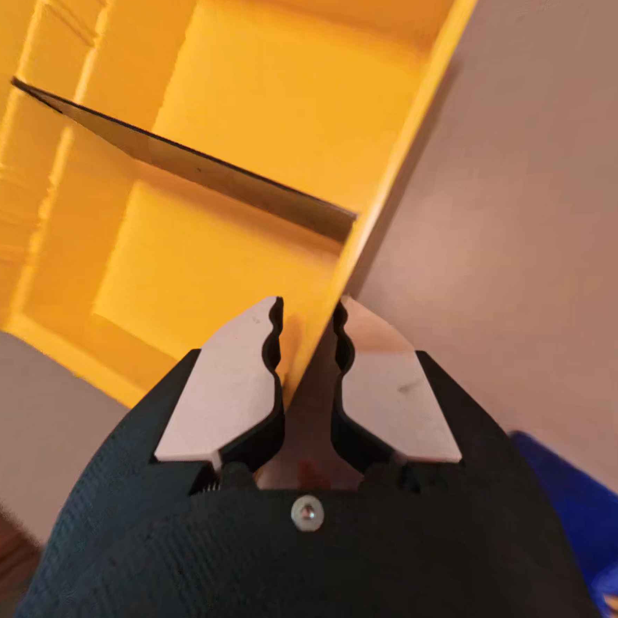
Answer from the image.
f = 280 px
How far from the yellow bin near 281,110 is point 576,546?
26.9cm

Find the distance between the blue bin near 588,508 and the camera.
10.9cm

Tell me the distance from the viewpoint to point 237,312.
20.6cm

Is point 576,546 at a shallower depth than the yellow bin near 281,110?
Yes

Estimate the distance from the camera to point 601,204.
15.9cm

What's the depth of point 303,112 in this frame?
19.1cm

Give the depth of point 90,333 relative to the camera.
20.3cm

